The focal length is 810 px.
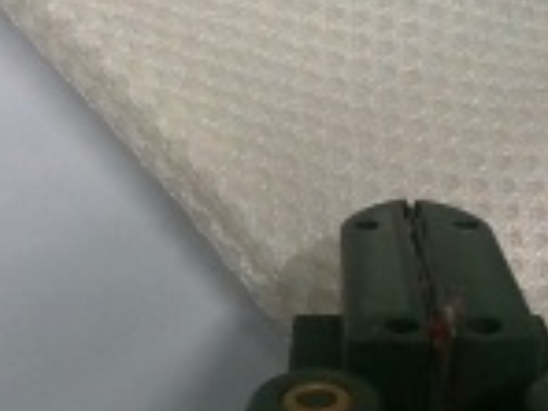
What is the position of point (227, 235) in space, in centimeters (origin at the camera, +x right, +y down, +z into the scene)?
(-0.6, 0.4, 11.3)

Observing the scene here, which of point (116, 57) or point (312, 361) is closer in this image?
point (312, 361)

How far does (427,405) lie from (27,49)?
0.301 ft

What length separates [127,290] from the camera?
0.115m

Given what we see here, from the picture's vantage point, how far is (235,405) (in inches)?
4.24

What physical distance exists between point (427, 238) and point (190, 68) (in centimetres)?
5.6

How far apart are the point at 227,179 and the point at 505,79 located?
0.161 ft

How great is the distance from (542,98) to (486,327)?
65mm

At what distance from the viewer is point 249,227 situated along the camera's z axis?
0.362ft

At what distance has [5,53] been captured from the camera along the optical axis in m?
0.133

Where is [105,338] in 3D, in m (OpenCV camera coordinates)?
(-0.023, 0.018, 0.112)

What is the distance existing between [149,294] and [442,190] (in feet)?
0.142

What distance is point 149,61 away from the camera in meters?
0.128

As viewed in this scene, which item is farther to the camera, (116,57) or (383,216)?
(116,57)

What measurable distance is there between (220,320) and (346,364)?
0.041 meters

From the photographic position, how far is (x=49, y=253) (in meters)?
0.118

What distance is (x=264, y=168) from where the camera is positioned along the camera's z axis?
0.115m

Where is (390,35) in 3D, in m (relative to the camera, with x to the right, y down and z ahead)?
(0.019, -0.028, 0.133)

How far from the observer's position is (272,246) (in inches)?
4.19

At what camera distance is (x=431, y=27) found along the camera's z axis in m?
0.134
